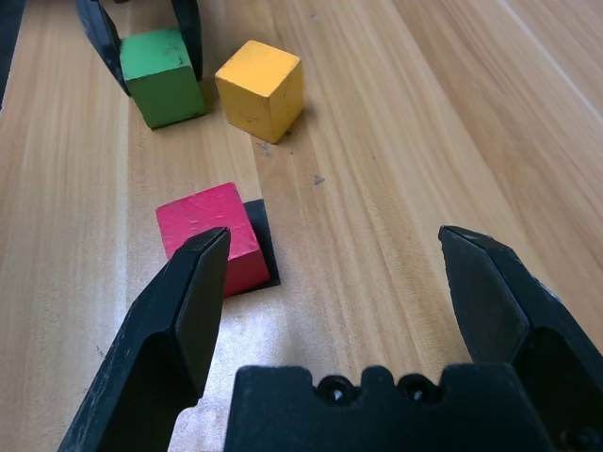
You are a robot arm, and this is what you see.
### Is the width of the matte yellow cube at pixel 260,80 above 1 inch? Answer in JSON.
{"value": true}

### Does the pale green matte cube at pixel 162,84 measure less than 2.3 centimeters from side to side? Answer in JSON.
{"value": false}

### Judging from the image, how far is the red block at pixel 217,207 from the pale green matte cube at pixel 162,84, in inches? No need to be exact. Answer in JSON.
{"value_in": 4}

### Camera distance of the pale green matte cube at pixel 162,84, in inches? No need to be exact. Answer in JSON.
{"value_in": 9}

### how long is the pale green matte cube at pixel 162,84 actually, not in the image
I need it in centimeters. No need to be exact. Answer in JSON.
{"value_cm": 6}

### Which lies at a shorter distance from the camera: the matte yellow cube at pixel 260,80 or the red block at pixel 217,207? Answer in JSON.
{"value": "red block"}

